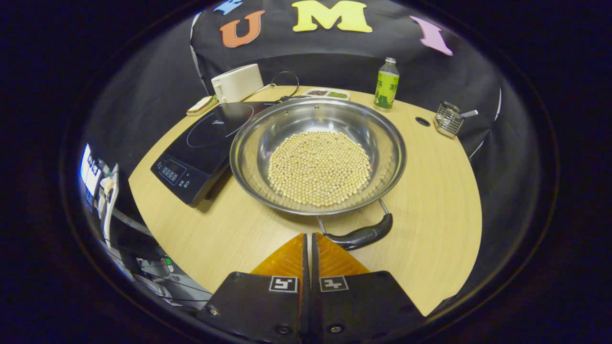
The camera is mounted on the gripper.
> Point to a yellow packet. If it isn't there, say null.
null
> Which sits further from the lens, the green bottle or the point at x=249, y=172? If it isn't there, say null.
The green bottle, I'd say.
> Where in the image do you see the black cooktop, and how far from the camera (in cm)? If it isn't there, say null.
x=201, y=143, 28.4 centimeters
